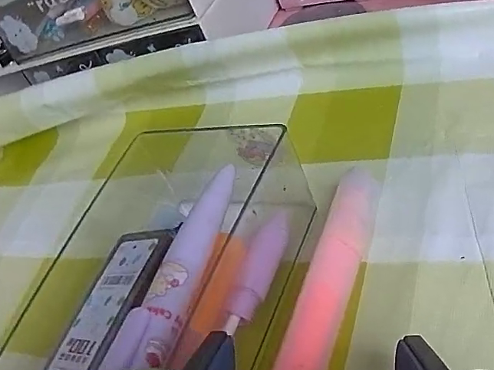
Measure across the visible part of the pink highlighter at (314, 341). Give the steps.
True span: about 1.6 cm
Opposite edges: (286, 332), (332, 348)
Span in pixels = sqrt((332 - 286)^2 + (348 - 332)^2) = 49 px
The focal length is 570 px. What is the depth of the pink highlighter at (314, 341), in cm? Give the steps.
Depth = focal length * true span / span in pixels = 570 * 1.6 / 49 = 18.6 cm
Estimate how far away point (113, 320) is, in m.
0.184
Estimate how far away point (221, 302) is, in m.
0.190
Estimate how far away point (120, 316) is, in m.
0.186
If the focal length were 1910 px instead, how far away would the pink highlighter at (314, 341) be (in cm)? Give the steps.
Depth = focal length * true span / span in pixels = 1910 * 1.6 / 49 = 62.4 cm
